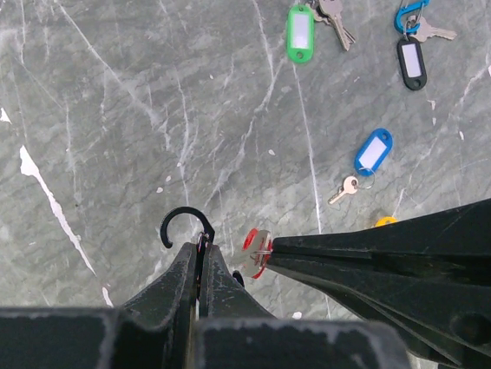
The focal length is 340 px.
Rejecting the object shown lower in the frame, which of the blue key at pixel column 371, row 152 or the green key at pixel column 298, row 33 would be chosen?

the green key

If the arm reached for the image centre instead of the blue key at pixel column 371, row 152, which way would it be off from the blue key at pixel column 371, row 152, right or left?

left

